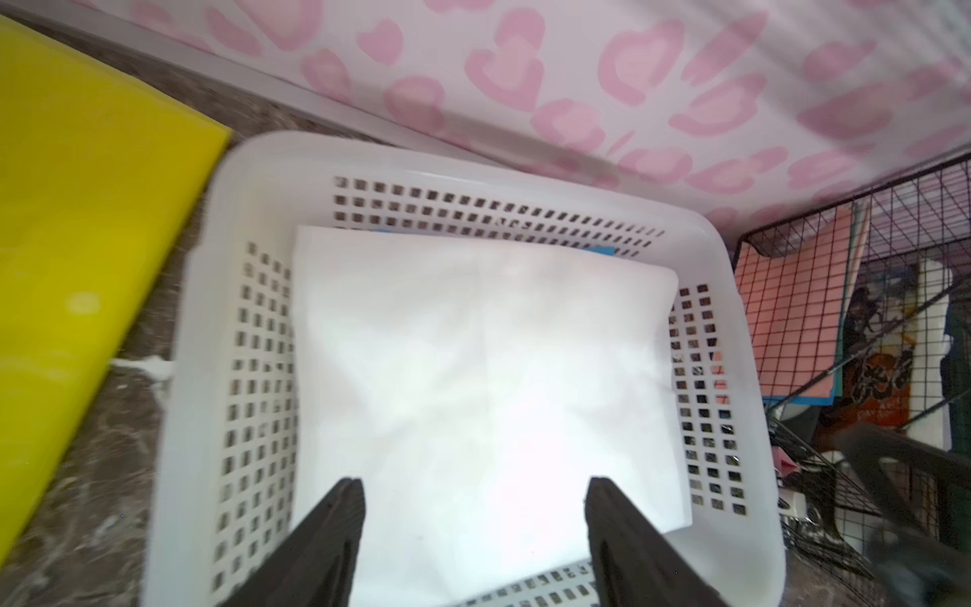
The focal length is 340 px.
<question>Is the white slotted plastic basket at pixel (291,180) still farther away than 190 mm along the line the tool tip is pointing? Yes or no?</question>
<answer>No.</answer>
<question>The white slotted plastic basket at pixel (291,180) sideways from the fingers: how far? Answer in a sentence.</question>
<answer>Measured sideways from the fingers, the position of the white slotted plastic basket at pixel (291,180) is 90 mm to the left.</answer>
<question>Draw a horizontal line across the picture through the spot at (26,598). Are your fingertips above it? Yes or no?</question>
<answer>Yes.</answer>
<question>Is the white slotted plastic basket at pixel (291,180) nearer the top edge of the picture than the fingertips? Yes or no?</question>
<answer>Yes.</answer>
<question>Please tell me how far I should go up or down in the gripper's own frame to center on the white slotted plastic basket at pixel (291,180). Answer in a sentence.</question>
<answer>The up/down move of the end effector in its own frame that lines it up with the white slotted plastic basket at pixel (291,180) is 63 mm up.</answer>
